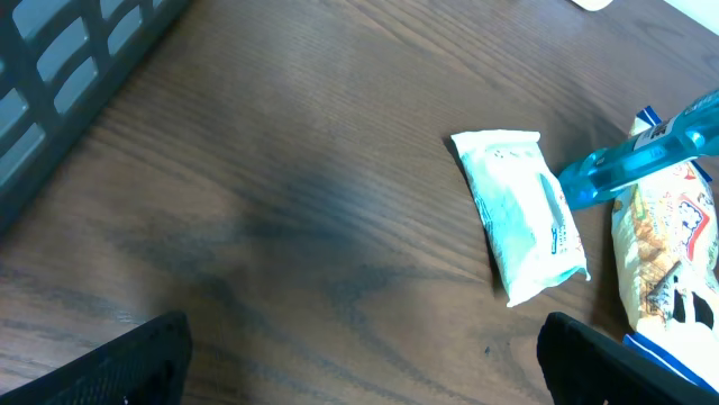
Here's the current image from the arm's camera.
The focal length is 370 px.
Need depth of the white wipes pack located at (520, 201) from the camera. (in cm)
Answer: From where the picture was taken, the white wipes pack located at (520, 201) is about 23.8 cm away.
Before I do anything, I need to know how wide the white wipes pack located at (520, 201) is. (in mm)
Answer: The breadth of the white wipes pack located at (520, 201) is about 57 mm.
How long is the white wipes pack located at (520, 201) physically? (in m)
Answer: Lengthwise, the white wipes pack located at (520, 201) comes in at around 0.112 m.
